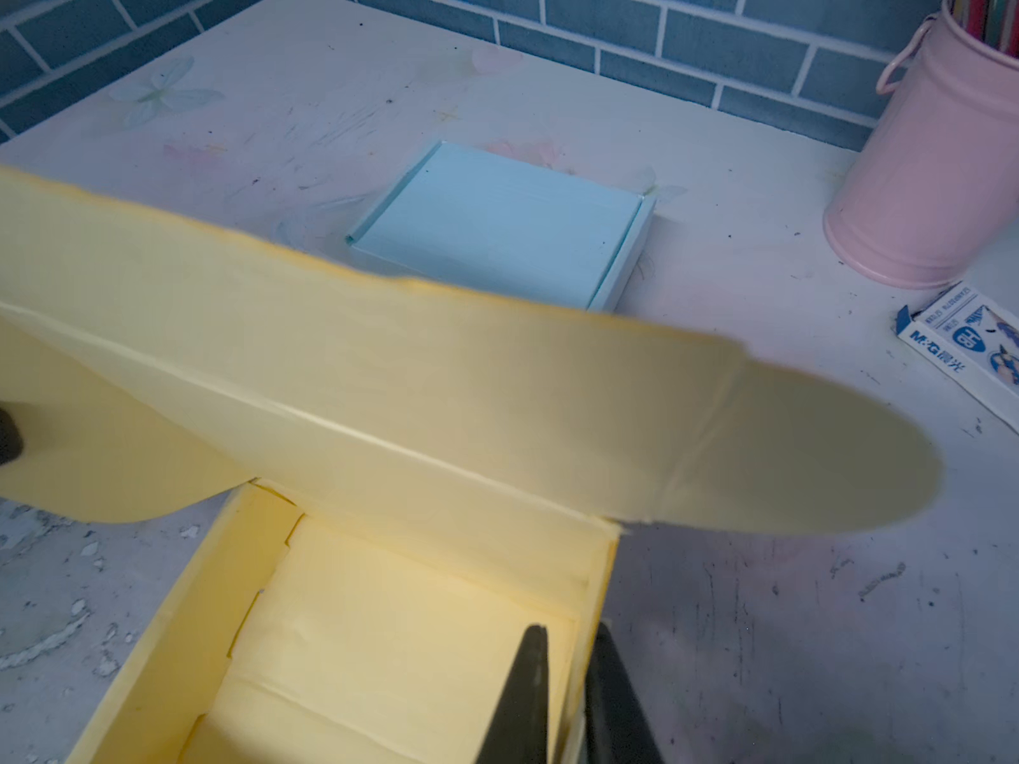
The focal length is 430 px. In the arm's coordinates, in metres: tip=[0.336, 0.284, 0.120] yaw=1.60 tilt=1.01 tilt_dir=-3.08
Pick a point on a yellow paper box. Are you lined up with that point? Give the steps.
Yellow paper box: at (220, 330)
Spot straight below the gripper: (569, 662)
Error right in the picture ≈ -0.046 m
Error up in the picture ≈ 0.035 m
Picture right, in the arm's axes = (cos(yaw), sin(yaw)) = (cos(1.60), sin(1.60)) = (-0.029, 1.000)
Picture up, in the arm's axes = (-sin(yaw), cos(yaw)) = (-1.000, -0.029)
Move = error right × picture right + error up × picture up = -0.046 × (-0.029, 1.000) + 0.035 × (-1.000, -0.029) = (-0.034, -0.047) m
Target = tip + move = (0.336, 0.284) + (-0.034, -0.047) = (0.302, 0.237) m
Distance to move = √((-0.034)² + (-0.047)²) = 0.058 m
Lined up (within 0.02 m)? 0.058 ≥ 0.02, so no
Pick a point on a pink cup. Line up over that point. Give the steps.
Pink cup: at (993, 125)
Spot straight below the gripper: (569, 662)
Error right in the picture ≈ 0.204 m
Error up in the picture ≈ 0.201 m
Picture right, in the arm's axes = (cos(yaw), sin(yaw)) = (cos(1.60), sin(1.60)) = (-0.029, 1.000)
Picture up, in the arm's axes = (-sin(yaw), cos(yaw)) = (-1.000, -0.029)
Move = error right × picture right + error up × picture up = 0.204 × (-0.029, 1.000) + 0.201 × (-1.000, -0.029) = (-0.207, 0.198) m
Target = tip + move = (0.336, 0.284) + (-0.207, 0.198) = (0.129, 0.482) m
Distance to move = √((-0.207)² + 0.198²) = 0.286 m
Lined up before the move (within 0.02 m)? 0.286 ≥ 0.02, so no
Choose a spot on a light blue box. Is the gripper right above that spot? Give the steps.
Light blue box: at (483, 221)
Spot straight below the gripper: (569, 662)
Error right in the picture ≈ -0.046 m
Error up in the picture ≈ 0.212 m
Picture right, in the arm's axes = (cos(yaw), sin(yaw)) = (cos(1.60), sin(1.60)) = (-0.029, 1.000)
Picture up, in the arm's axes = (-sin(yaw), cos(yaw)) = (-1.000, -0.029)
Move = error right × picture right + error up × picture up = -0.046 × (-0.029, 1.000) + 0.212 × (-1.000, -0.029) = (-0.211, -0.052) m
Target = tip + move = (0.336, 0.284) + (-0.211, -0.052) = (0.125, 0.232) m
Distance to move = √((-0.211)² + (-0.052)²) = 0.217 m
Lined up (within 0.02 m)? 0.217 ≥ 0.02, so no
